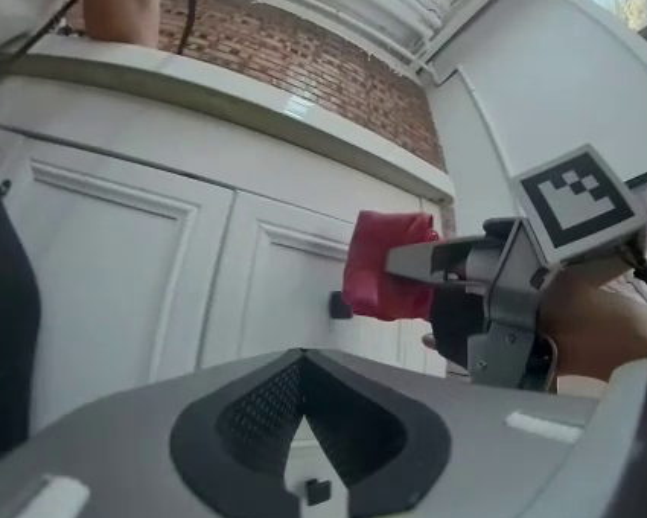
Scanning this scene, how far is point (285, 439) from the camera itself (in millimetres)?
92

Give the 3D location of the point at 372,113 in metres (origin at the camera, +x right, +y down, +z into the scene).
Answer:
(0.308, -0.874, 1.227)

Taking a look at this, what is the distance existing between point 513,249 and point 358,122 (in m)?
1.274

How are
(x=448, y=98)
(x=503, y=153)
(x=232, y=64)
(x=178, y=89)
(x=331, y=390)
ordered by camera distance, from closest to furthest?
(x=331, y=390)
(x=178, y=89)
(x=232, y=64)
(x=503, y=153)
(x=448, y=98)

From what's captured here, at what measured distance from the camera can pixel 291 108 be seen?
240 mm

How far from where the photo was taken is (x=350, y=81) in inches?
48.04

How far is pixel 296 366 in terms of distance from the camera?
0.324 ft

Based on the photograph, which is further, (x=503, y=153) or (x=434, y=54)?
(x=434, y=54)

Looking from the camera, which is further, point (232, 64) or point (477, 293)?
point (232, 64)

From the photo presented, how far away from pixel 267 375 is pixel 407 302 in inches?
5.67

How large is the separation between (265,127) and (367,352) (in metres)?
0.302

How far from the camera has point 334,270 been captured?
267 mm

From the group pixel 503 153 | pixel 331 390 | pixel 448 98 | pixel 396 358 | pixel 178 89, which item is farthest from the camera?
pixel 448 98

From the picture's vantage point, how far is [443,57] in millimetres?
1574

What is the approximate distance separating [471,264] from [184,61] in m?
0.350

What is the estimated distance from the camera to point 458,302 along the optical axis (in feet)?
0.515

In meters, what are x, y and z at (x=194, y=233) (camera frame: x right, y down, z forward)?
(-0.125, -0.023, 0.201)

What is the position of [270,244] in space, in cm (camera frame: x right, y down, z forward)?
(-5.6, -1.5, 23.7)

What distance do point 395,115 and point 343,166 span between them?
1407mm

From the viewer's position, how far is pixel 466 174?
134.4 cm

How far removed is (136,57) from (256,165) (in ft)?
0.666

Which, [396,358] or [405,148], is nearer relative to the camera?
[396,358]

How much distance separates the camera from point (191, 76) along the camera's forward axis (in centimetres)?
18.6
